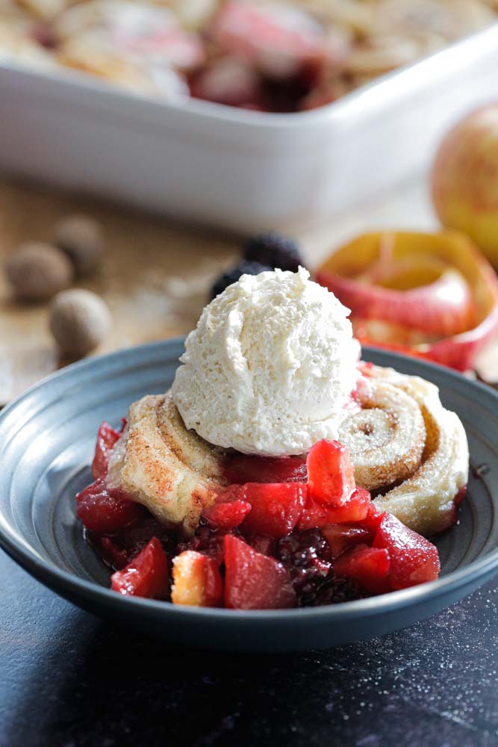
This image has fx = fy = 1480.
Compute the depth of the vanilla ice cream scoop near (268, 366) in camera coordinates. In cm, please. That's 43.8 cm.
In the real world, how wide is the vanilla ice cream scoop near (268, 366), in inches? Best guess: 2.2 in.
